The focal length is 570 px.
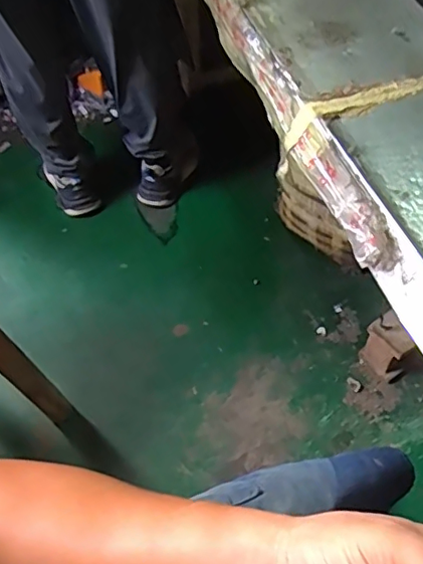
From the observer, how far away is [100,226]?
151.4 cm

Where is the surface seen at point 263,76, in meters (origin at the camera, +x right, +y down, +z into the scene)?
(0.068, -0.257, 0.742)

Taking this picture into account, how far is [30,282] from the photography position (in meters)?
1.407

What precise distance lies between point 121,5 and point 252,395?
793 millimetres

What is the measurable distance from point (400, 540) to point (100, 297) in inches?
47.06

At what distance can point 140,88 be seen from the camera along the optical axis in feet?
4.285

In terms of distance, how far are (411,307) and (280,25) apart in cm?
44.9

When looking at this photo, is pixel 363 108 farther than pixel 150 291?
No

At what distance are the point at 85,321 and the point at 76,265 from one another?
165 millimetres

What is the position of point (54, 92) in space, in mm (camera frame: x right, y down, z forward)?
(-337, -404, 1302)

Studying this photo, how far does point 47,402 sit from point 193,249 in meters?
0.537

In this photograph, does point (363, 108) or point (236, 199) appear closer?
point (363, 108)

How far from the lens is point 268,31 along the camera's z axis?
2.497ft

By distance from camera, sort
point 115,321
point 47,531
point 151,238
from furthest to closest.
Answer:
point 151,238 > point 115,321 > point 47,531

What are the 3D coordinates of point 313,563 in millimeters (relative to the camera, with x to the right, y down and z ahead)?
(50, 137, 262)

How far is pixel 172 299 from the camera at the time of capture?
4.465ft

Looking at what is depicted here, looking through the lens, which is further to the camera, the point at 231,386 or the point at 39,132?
the point at 39,132

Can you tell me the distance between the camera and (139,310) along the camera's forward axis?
1.358m

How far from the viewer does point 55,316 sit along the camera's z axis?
4.437ft

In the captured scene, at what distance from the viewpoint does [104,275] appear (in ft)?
4.654

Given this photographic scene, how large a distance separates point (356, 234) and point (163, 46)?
3.541 feet

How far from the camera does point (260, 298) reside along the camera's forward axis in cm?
134.4

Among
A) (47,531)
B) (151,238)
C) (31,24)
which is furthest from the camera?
(151,238)
